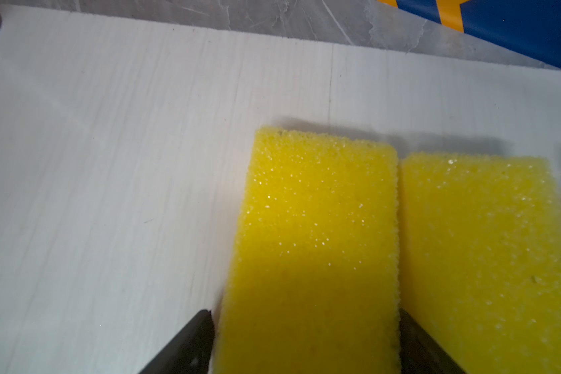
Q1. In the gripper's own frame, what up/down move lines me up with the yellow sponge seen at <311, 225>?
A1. up 37 mm

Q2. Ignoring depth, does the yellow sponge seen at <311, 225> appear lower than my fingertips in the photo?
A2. nope

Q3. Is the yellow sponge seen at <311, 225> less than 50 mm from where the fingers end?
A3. yep

